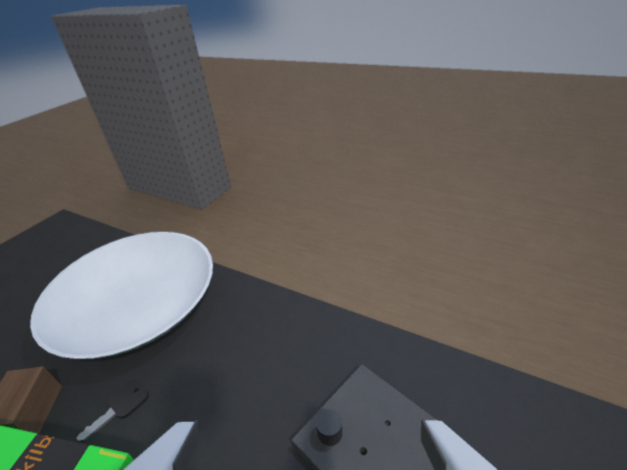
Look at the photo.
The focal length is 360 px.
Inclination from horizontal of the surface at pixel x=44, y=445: 0°
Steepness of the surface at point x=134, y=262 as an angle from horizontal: 34°
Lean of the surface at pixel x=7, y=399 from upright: 90°
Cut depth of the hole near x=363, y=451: 0.8 cm
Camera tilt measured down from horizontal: 38°
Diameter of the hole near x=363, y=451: 0.5 cm
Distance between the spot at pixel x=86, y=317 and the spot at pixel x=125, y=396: 10.8 cm
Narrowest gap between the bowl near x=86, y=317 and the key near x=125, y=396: 2.3 cm
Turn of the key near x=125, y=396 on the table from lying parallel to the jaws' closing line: 50°
